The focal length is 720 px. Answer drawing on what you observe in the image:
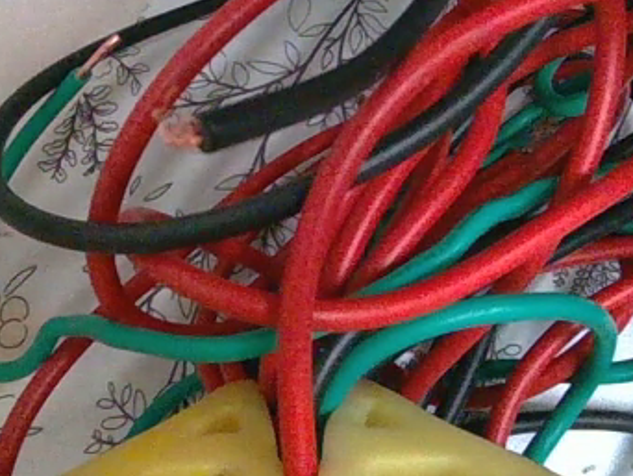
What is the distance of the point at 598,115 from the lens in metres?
0.077

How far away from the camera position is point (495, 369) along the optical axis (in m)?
0.110

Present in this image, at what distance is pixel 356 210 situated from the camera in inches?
3.05

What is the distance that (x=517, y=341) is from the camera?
118 millimetres

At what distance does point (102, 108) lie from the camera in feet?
0.434

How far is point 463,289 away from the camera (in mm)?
76

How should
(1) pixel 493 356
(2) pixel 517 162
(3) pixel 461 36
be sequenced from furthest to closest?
(1) pixel 493 356 > (2) pixel 517 162 > (3) pixel 461 36

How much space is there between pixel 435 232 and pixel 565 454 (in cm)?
5.7

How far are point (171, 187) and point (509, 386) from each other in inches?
2.60

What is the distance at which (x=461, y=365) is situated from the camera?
0.329 ft

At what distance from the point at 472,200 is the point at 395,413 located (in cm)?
2.6

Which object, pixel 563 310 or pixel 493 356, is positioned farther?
pixel 493 356

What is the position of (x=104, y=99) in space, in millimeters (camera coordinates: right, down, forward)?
(-40, -26, 133)

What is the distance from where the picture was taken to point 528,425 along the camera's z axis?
11.4cm

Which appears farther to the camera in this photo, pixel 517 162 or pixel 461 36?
pixel 517 162

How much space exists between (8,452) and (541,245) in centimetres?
7.5

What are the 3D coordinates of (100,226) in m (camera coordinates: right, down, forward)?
(-0.022, -0.001, 0.073)

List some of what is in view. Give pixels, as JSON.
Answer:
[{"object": "green cable", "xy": [487, 313]}, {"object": "red cable", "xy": [297, 328]}]
